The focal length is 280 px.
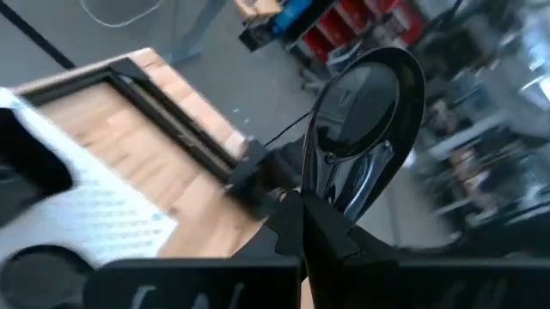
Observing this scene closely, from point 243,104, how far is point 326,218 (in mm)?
2427

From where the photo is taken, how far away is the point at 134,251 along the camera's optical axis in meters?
0.265

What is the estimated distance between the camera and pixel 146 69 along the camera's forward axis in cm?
58.5

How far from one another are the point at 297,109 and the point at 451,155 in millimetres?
2103

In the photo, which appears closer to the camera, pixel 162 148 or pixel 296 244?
pixel 296 244

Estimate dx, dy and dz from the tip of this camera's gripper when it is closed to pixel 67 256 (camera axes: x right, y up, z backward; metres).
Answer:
(-0.171, -0.057, -0.102)

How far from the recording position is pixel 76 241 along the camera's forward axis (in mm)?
227

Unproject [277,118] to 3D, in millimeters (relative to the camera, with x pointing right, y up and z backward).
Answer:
(-1, 384, -2722)

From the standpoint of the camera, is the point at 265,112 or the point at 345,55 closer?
the point at 265,112

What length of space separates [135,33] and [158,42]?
162mm

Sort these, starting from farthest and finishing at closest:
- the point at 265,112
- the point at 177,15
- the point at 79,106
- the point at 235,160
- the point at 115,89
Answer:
1. the point at 265,112
2. the point at 177,15
3. the point at 235,160
4. the point at 115,89
5. the point at 79,106

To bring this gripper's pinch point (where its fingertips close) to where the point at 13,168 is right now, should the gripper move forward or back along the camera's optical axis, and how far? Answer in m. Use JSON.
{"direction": "forward", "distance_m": 0.100}

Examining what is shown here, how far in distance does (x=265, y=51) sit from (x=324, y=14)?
2.892 ft

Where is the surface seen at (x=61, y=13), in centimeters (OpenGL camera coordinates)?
(-120.8, 80.8, -154.2)

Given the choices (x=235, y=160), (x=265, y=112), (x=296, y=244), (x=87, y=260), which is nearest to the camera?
(x=296, y=244)

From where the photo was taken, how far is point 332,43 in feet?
11.826

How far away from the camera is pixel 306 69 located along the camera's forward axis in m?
3.881

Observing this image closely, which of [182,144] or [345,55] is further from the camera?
[345,55]

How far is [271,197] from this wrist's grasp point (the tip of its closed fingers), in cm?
48.8

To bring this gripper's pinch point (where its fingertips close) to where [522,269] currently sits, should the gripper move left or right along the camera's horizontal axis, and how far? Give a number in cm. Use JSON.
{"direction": "right", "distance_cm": 2.1}

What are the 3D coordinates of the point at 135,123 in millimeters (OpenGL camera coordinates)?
(-260, 63, -506)

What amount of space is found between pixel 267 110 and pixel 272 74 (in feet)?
2.295

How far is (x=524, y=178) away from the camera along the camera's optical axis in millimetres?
3195

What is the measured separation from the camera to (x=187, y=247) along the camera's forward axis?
0.457 meters

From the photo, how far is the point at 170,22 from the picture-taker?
7.066 feet

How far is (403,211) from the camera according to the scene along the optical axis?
332.6 cm

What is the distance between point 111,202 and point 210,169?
0.305 metres
